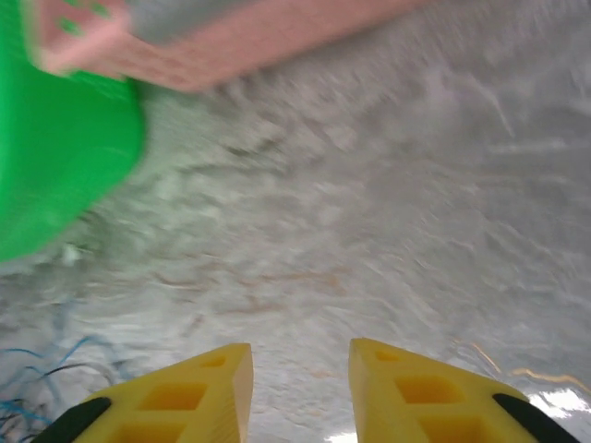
the surface at 460,330 camera range - 14.9 centimeters
est. distance the surface at 279,375 to the surface at 541,180 - 15.5 centimeters
which farther the surface at 541,180 or the surface at 307,103 - The surface at 307,103
camera depth of the surface at 54,210 - 23.5 centimeters
camera range to the surface at 208,55 - 16.7 centimeters
